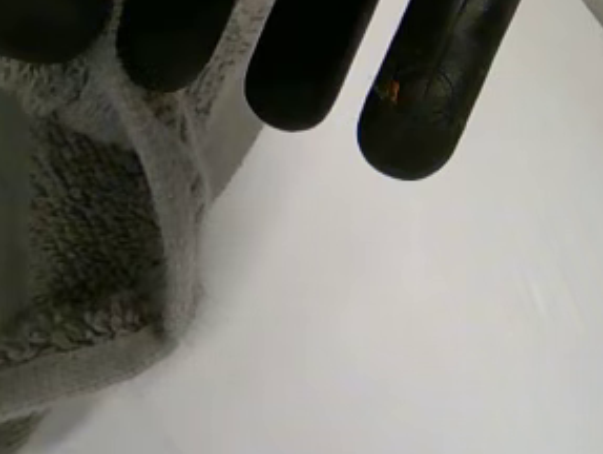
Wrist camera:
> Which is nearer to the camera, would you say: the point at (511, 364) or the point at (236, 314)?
point at (236, 314)
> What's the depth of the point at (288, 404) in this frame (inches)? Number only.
7.9
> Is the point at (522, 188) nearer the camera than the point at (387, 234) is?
no
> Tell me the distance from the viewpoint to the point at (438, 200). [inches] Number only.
11.6
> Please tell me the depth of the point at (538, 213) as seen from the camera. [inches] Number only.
13.9
